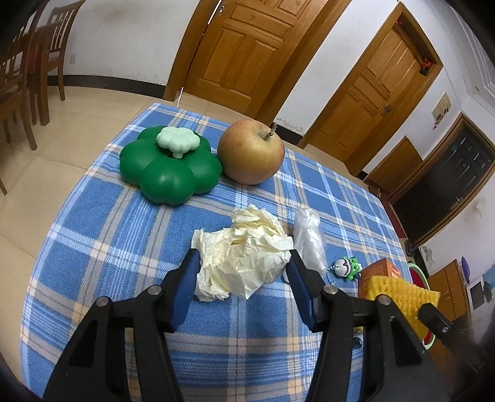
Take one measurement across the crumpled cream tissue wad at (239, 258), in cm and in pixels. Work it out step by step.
Actual size ≈ 4.3 cm
Endpoints: (223, 228), (256, 290)
Apparent size = √((256 − 223)² + (290 − 228)²) = 70 px
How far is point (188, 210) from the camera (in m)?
0.156
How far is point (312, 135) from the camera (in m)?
1.719
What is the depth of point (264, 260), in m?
0.100
